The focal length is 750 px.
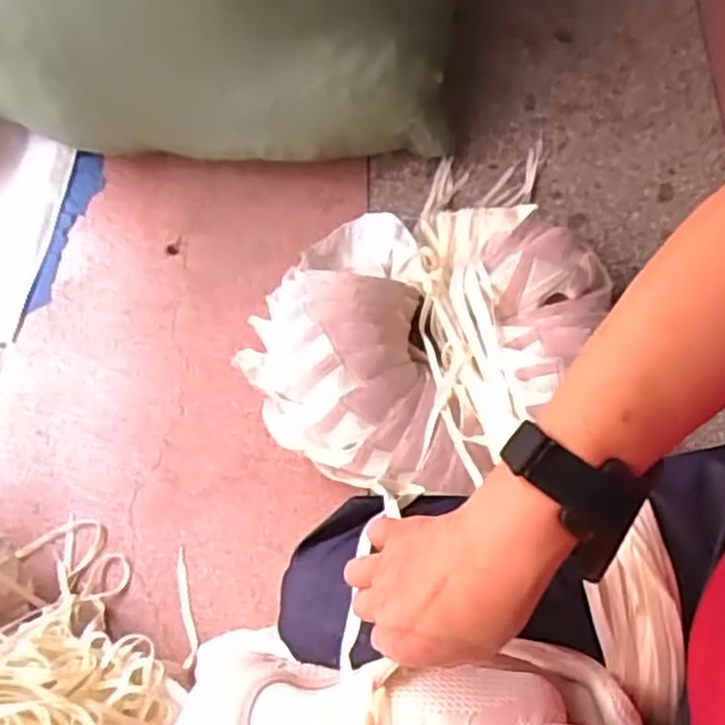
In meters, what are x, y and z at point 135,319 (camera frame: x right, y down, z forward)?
(-0.311, -0.052, 1.128)

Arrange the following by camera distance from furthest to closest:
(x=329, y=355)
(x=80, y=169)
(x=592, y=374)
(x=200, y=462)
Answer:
(x=80, y=169)
(x=200, y=462)
(x=329, y=355)
(x=592, y=374)

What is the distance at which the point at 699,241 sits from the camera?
28.7 centimetres

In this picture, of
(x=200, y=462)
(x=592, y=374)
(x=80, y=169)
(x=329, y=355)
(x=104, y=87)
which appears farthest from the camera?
(x=80, y=169)

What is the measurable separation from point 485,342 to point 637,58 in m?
0.66

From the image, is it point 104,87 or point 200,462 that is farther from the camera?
point 104,87

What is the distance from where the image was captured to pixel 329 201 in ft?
3.84

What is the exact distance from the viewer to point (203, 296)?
3.619ft

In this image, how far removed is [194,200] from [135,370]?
287mm

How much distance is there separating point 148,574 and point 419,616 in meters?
0.68

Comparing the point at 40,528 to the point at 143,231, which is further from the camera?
the point at 143,231

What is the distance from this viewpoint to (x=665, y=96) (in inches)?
47.32

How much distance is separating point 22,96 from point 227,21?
0.29 metres

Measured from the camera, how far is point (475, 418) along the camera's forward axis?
0.83 m

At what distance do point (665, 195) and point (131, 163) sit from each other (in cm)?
79.7

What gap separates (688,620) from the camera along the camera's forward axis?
39.1 centimetres

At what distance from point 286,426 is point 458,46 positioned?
68.9cm

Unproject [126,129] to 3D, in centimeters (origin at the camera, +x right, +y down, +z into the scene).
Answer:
(-31.4, -31.0, 114.4)

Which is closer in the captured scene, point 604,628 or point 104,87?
point 604,628

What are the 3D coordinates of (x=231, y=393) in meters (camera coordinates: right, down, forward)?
(-0.170, 0.046, 1.038)

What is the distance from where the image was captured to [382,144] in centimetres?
111.4

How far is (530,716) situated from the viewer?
0.36m

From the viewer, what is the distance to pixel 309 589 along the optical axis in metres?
0.46
